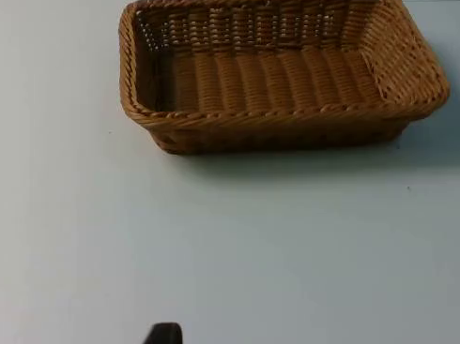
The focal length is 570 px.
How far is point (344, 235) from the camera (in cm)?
49.1
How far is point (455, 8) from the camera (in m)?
0.737
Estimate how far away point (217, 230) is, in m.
0.492
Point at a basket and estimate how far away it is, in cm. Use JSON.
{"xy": [288, 69], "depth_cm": 64.0}
